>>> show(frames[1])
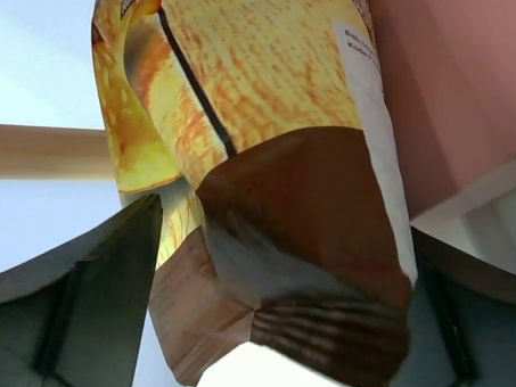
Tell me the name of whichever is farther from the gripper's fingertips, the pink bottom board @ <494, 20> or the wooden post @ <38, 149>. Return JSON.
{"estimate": "wooden post"}
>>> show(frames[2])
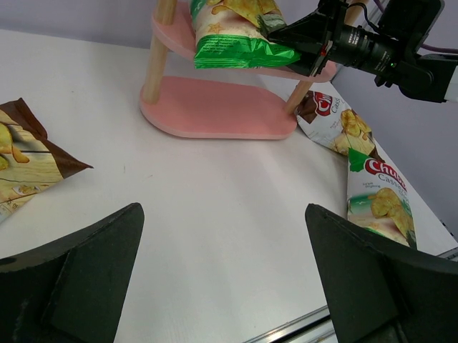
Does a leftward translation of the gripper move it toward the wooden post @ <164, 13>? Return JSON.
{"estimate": true}
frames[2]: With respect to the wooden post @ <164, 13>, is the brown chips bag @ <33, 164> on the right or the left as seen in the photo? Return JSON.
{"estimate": "left"}
